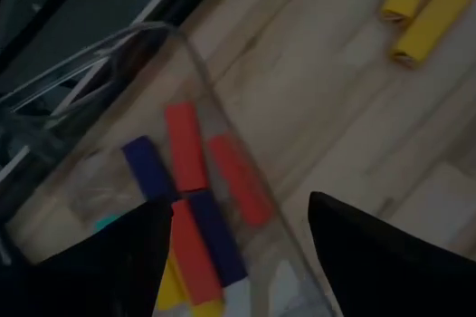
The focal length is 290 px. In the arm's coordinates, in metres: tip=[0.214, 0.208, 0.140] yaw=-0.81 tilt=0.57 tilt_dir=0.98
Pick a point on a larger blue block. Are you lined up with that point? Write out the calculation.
Larger blue block: pixel (219, 240)
Spot straight below the gripper: (253, 212)
Gap right in the picture ~ -0.028 m
Gap up in the picture ~ -0.021 m
Picture right, in the arm's axes = (cos(yaw), sin(yaw)) = (cos(-0.81), sin(-0.81)) = (0.689, -0.724)
Picture up, in the arm's axes = (-sin(yaw), cos(yaw)) = (0.724, 0.689)
Move = gap right * picture right + gap up * picture up = -0.028 * (0.689, -0.724) + (-0.021) * (0.724, 0.689) = (-0.034, 0.006) m
Goal = tip + move = (0.214, 0.208) + (-0.034, 0.006) = (0.180, 0.214) m
Distance to move = sqrt((-0.034)**2 + 0.006**2) = 0.035 m
Lined up (within 0.02 m)? 0.035 >= 0.02, so no
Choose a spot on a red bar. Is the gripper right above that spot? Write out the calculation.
Red bar: pixel (189, 167)
Spot straight below the gripper: (253, 212)
Gap right in the picture ~ -0.052 m
Gap up in the picture ~ 0.037 m
Picture right, in the arm's axes = (cos(yaw), sin(yaw)) = (cos(-0.81), sin(-0.81)) = (0.689, -0.724)
Picture up, in the arm's axes = (-sin(yaw), cos(yaw)) = (0.724, 0.689)
Move = gap right * picture right + gap up * picture up = -0.052 * (0.689, -0.724) + 0.037 * (0.724, 0.689) = (-0.009, 0.063) m
Goal = tip + move = (0.214, 0.208) + (-0.009, 0.063) = (0.205, 0.271) m
Distance to move = sqrt((-0.009)**2 + 0.063**2) = 0.064 m
Lined up (within 0.02 m)? 0.064 >= 0.02, so no
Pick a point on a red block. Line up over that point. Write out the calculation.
Red block: pixel (191, 252)
Spot straight below the gripper: (253, 212)
Gap right in the picture ~ -0.047 m
Gap up in the picture ~ -0.029 m
Picture right, in the arm's axes = (cos(yaw), sin(yaw)) = (cos(-0.81), sin(-0.81)) = (0.689, -0.724)
Picture up, in the arm's axes = (-sin(yaw), cos(yaw)) = (0.724, 0.689)
Move = gap right * picture right + gap up * picture up = -0.047 * (0.689, -0.724) + (-0.029) * (0.724, 0.689) = (-0.053, 0.014) m
Goal = tip + move = (0.214, 0.208) + (-0.053, 0.014) = (0.161, 0.222) m
Distance to move = sqrt((-0.053)**2 + 0.014**2) = 0.055 m
Lined up already (within 0.02 m)? 0.055 >= 0.02, so no
